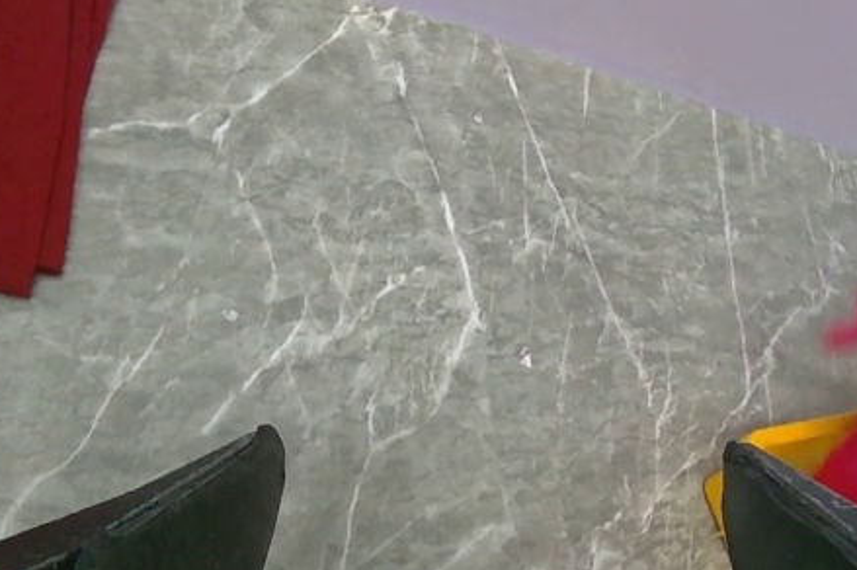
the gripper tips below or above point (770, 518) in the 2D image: above
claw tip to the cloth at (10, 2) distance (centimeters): 39.6
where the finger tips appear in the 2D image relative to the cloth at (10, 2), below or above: below
